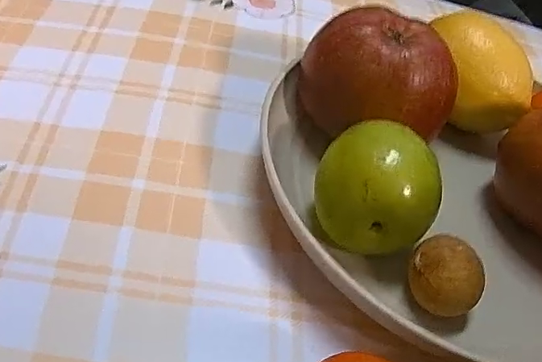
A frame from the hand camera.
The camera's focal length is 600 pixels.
Question: Work out how far the grey plate near (x=521, y=329) is from the camera's viewpoint. [millimeters] Just the number.
Answer: 227

Question: Which object lies further away from the lens, the lemon near (x=494, y=74) or the green apple near (x=378, y=187)?
Answer: lemon

Question: What does the green apple near (x=378, y=187) measure across? [millimeters] Just the number.
Answer: 44

